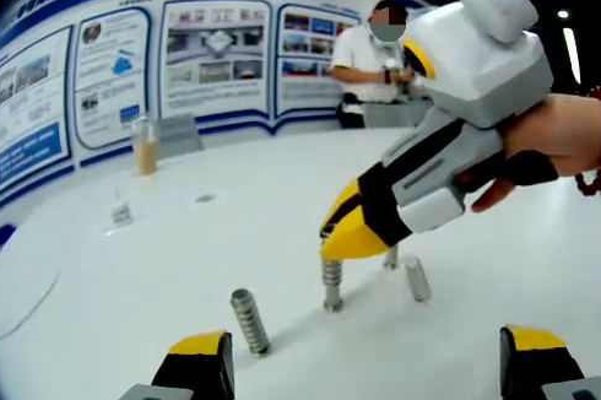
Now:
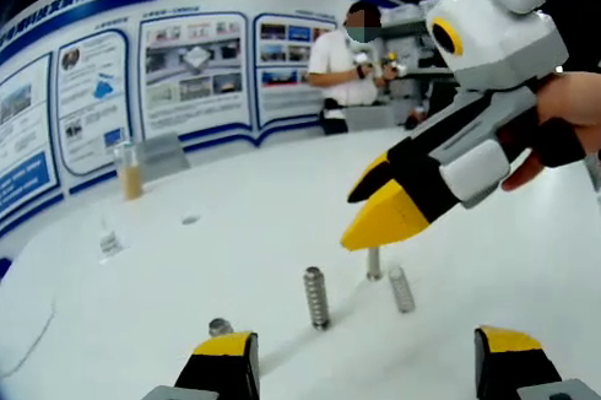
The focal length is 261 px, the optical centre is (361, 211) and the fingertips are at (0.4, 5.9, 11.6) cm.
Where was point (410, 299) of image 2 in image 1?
[426, 289]
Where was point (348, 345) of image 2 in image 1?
[360, 329]
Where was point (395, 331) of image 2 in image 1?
[408, 318]
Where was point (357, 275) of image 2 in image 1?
[373, 263]
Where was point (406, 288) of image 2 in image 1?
[422, 279]
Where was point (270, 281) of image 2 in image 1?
[284, 262]
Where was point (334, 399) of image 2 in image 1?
[343, 380]
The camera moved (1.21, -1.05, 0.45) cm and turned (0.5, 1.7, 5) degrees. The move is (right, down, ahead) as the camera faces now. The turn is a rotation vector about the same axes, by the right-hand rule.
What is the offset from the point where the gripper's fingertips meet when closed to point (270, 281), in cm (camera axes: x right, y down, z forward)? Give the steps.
Same point in image 1: (284, 262)
Lens distortion: too large to triangulate
Depth ≈ 25.9 cm
Right of the camera ≈ -9.7 cm
Down from the camera ≈ 7.5 cm
From the fingertips = (right, down, depth) - fingertips = (-9.7, 7.5, 25.9) - (0.4, 5.9, 11.6) = (-10.1, 1.6, 14.3) cm
Between the fingers? no
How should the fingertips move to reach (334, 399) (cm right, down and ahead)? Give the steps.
Same point in image 1: (343, 380)
Lens distortion: too large to triangulate
Depth ≈ 14.0 cm
Right of the camera ≈ -1.8 cm
Down from the camera ≈ 12.5 cm
From the fingertips = (right, down, depth) - fingertips = (-1.8, 12.5, 14.0) - (0.4, 5.9, 11.6) = (-2.2, 6.6, 2.4) cm
Between the fingers? no
